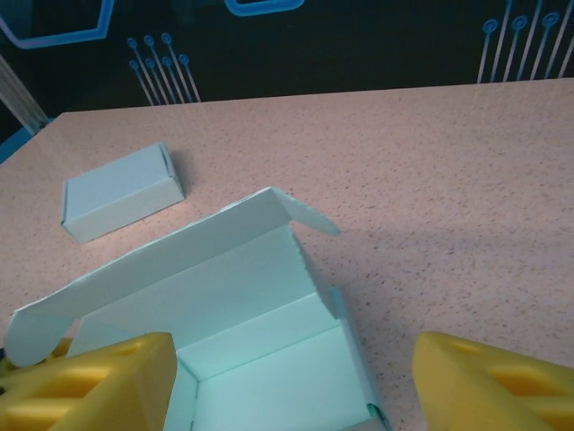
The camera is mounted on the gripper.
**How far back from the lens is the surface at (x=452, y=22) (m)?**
0.506 m

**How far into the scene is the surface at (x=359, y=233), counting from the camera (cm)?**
39.1 cm

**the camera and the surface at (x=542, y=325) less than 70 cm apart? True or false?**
True

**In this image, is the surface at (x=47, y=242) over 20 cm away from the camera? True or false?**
True

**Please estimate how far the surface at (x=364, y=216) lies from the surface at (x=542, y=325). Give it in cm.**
19.3 cm

